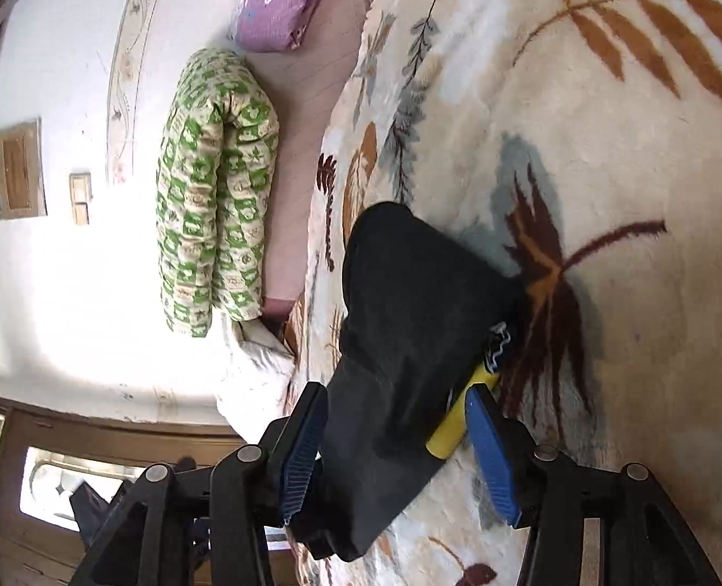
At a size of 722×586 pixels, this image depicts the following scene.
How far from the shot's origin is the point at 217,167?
434 millimetres

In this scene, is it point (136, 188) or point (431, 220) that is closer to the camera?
point (431, 220)

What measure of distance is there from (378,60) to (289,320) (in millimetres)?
539

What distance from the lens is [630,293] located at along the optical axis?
2.72 inches

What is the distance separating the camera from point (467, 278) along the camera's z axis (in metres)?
0.123

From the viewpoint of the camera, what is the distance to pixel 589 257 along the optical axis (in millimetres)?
85

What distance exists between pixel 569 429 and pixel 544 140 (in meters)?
0.106

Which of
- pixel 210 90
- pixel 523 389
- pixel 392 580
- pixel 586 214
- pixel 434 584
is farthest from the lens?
pixel 210 90

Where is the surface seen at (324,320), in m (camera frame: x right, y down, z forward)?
(-0.051, 0.038, 0.451)

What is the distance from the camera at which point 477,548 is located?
4.56 inches

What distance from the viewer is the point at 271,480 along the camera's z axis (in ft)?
0.237

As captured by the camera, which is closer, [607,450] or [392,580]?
[607,450]

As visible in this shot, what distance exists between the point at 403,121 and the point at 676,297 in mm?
229

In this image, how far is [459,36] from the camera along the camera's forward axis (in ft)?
0.515

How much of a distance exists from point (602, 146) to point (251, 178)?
0.490 m

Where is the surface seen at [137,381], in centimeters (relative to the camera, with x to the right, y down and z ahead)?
(-100.0, 37.3, 117.9)

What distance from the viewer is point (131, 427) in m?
1.162

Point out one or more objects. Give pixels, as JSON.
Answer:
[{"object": "yellow strip", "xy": [460, 424]}]
